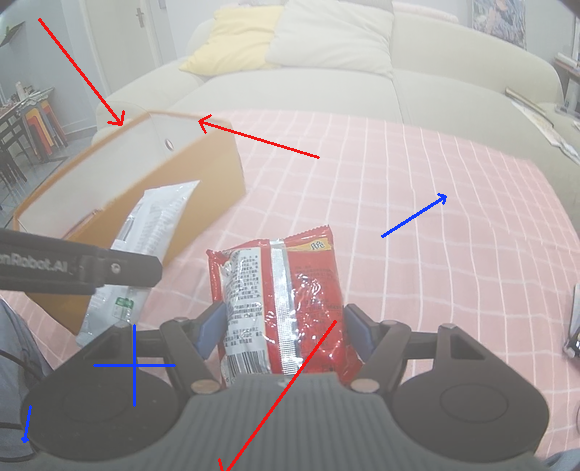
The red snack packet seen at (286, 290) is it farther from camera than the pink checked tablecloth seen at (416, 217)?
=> No.
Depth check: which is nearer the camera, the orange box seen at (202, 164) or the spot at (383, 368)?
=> The spot at (383, 368).
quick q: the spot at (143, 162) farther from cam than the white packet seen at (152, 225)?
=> Yes.
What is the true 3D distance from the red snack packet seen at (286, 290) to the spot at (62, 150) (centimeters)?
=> About 286.3 cm.
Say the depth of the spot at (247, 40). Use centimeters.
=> About 81.0 cm.
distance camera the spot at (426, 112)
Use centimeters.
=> About 55.3 cm.
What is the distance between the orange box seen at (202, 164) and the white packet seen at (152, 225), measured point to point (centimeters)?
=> About 14.9 cm.
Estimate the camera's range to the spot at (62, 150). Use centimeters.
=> About 179.6 cm.
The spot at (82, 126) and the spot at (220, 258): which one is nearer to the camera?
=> The spot at (220, 258).
